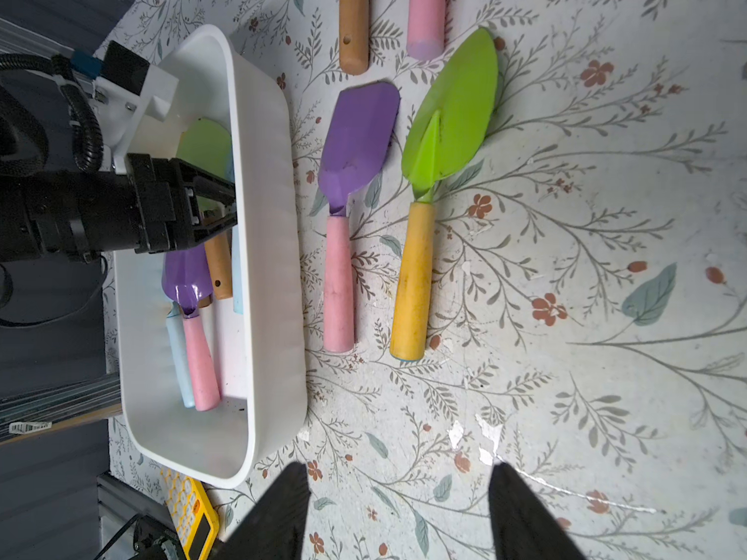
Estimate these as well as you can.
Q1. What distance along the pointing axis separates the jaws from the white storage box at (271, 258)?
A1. The white storage box at (271, 258): 18.9 cm.

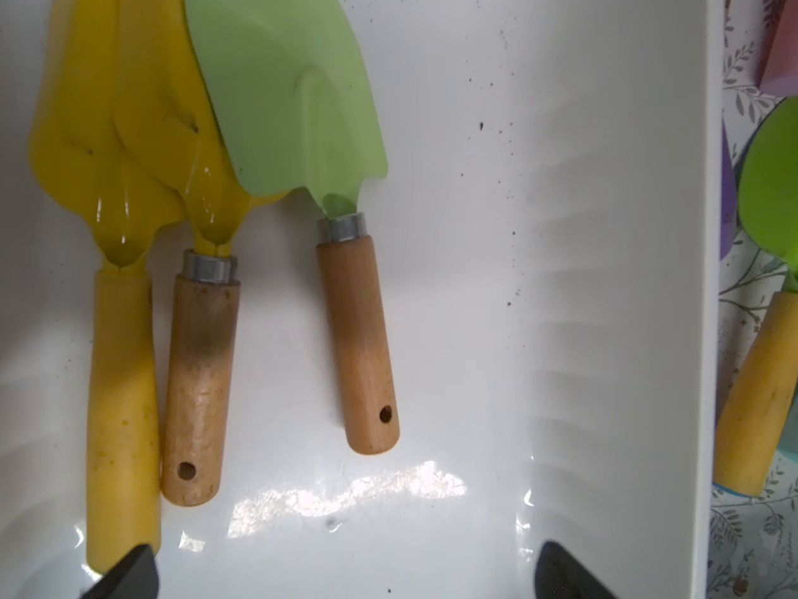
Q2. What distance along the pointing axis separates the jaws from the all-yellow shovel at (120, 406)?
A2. The all-yellow shovel at (120, 406): 5.0 cm.

